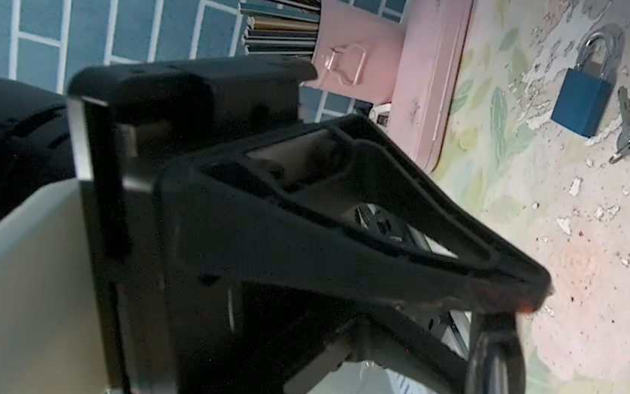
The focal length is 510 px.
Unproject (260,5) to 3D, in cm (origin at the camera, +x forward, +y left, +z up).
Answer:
(51.5, 4.3, 16.6)

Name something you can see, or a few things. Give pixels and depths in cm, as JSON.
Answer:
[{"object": "pink tin", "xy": [441, 59], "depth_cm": 47.0}, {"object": "blue padlock", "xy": [583, 101], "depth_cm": 28.6}]

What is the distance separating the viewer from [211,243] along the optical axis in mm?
118

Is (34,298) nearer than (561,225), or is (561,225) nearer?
(34,298)

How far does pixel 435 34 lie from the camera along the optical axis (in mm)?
470

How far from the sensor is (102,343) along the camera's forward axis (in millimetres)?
149

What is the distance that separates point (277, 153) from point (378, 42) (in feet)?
1.462

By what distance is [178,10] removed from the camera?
2.247ft

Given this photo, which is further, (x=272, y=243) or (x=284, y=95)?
(x=284, y=95)

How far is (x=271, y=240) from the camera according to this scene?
0.374ft

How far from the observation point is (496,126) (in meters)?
0.399

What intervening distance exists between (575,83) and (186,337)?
0.267 metres

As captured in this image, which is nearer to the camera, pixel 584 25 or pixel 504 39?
pixel 584 25

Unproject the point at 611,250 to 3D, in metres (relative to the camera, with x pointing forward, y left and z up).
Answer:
(0.262, -0.170, -0.030)

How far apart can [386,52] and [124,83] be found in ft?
1.498

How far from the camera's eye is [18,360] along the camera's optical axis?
122 millimetres

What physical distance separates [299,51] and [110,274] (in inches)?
16.66

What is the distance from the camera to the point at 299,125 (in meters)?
0.148
